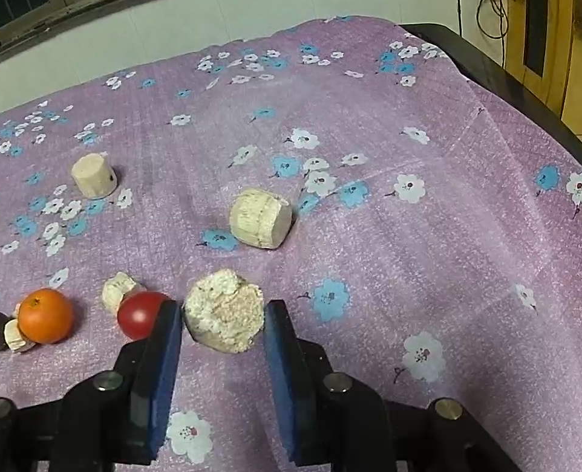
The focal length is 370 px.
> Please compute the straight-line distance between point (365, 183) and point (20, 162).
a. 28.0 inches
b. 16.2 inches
b.
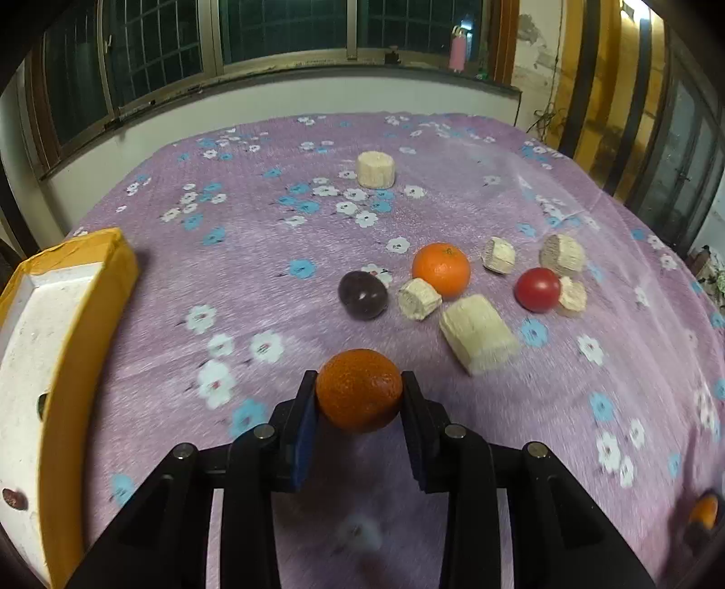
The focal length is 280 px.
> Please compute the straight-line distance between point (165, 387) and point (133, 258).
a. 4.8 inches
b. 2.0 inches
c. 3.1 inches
a.
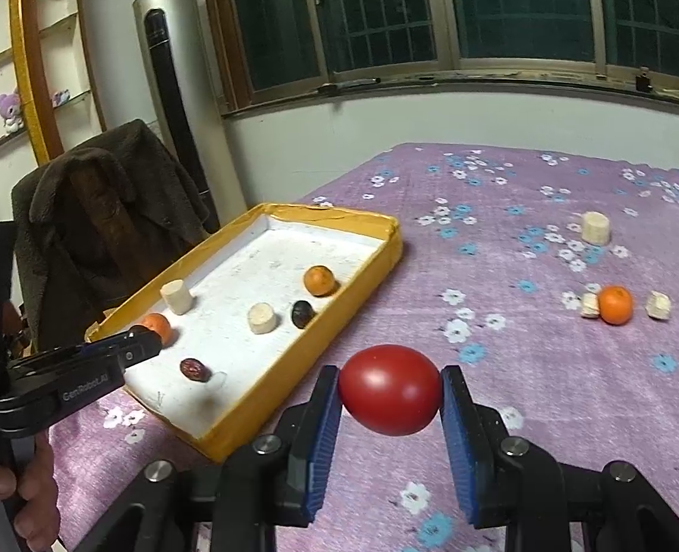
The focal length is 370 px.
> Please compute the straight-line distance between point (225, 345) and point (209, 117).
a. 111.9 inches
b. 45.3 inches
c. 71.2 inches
c.
